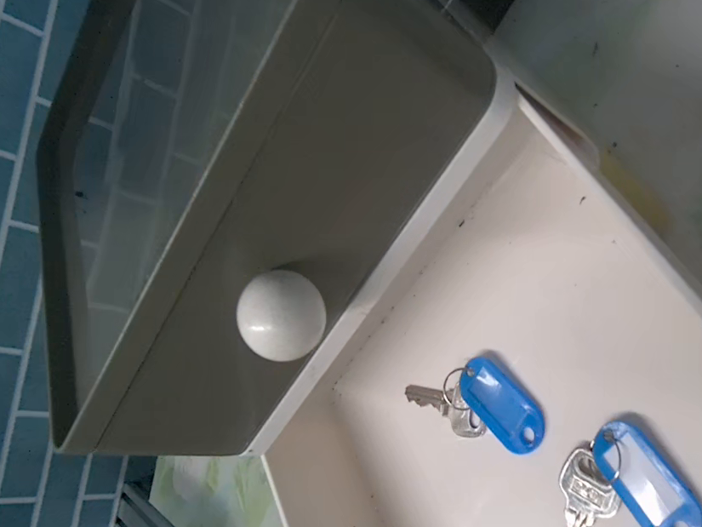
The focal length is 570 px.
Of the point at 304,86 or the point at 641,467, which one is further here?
the point at 641,467

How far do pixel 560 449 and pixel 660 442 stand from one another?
0.041m

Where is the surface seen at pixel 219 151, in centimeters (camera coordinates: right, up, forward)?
(-3.4, 2.8, 17.5)

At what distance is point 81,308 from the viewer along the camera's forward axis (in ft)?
0.906

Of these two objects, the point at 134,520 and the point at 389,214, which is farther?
the point at 134,520

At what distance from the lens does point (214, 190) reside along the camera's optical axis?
0.595ft

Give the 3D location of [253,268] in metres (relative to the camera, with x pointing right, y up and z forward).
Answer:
(-0.031, -0.003, 0.204)

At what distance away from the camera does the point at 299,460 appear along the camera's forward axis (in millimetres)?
288

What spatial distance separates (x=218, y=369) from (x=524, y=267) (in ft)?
0.436

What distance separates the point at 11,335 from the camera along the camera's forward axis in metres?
0.696

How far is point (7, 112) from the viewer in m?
0.692

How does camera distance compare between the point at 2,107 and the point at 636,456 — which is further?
the point at 2,107

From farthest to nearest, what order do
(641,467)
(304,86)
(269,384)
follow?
(269,384)
(641,467)
(304,86)

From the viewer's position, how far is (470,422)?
0.252 m

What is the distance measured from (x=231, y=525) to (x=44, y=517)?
11.62 inches

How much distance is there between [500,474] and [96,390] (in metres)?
0.159

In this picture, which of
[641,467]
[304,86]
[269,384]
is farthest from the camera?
[269,384]

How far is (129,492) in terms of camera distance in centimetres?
74.1

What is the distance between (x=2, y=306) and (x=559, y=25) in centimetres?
62.2

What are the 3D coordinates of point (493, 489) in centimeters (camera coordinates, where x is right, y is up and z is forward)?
(6.3, -9.3, 23.8)

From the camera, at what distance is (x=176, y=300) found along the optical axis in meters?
0.203

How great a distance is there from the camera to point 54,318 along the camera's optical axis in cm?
28.6

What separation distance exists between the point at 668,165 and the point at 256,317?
0.225 m
